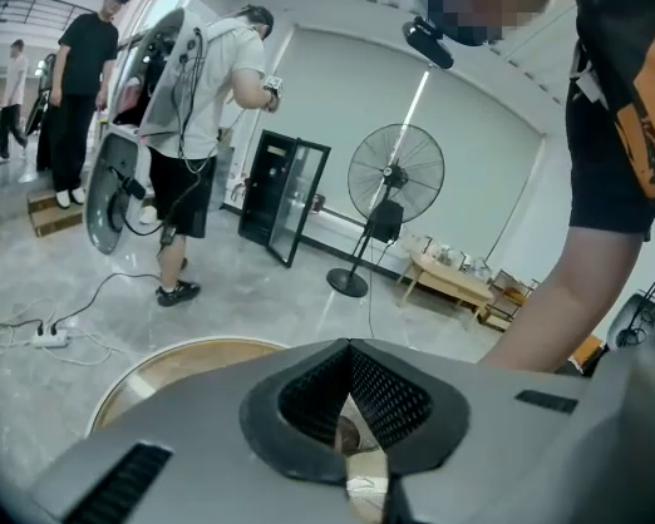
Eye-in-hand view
> depth of point 437,272
I need it in m.
1.49m
> I'm trying to tell which is farther from the camera, point 369,187 or point 486,211.
Point 486,211
> Tell me the depth offset from point 266,143 to point 308,246. I need it in m.
0.68m
> Looking at this photo, what's the depth of point 503,261? I need it in m.
1.93m
> From this vantage point, how far off is point 375,148? I need it in m.
1.24m
> From point 266,143, how far is point 308,246? I need it in m.
1.14m
